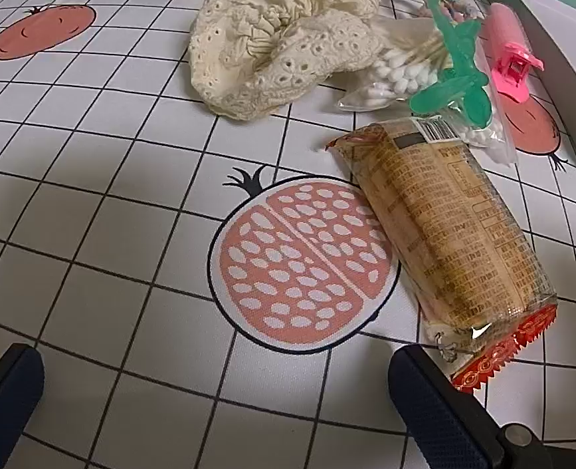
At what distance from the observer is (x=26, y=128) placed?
0.496 ft

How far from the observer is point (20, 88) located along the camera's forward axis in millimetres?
165

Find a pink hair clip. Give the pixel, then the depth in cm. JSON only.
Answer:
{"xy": [512, 52], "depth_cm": 20.2}

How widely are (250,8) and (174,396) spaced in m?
0.155

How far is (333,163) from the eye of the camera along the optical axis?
162 mm

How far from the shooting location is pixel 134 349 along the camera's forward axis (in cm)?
11.1

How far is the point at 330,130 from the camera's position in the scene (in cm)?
17.3

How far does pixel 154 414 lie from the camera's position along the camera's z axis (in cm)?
10.2

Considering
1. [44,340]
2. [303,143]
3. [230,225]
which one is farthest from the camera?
[303,143]

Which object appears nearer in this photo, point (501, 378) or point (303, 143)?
point (501, 378)

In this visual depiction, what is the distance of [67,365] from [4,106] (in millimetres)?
137

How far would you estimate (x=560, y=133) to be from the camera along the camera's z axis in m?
0.210

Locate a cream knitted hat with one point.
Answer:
[282, 35]

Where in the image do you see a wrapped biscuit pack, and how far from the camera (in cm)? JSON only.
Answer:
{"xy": [442, 241], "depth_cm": 12.3}

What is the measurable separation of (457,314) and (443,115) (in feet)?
0.284

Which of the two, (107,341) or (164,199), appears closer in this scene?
(107,341)

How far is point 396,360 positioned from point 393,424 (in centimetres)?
2.1

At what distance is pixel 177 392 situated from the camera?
10.7cm

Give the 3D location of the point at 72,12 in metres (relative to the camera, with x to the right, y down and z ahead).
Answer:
(-0.133, -0.146, 0.209)

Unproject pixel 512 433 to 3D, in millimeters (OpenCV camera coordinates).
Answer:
(50, 41, 70)
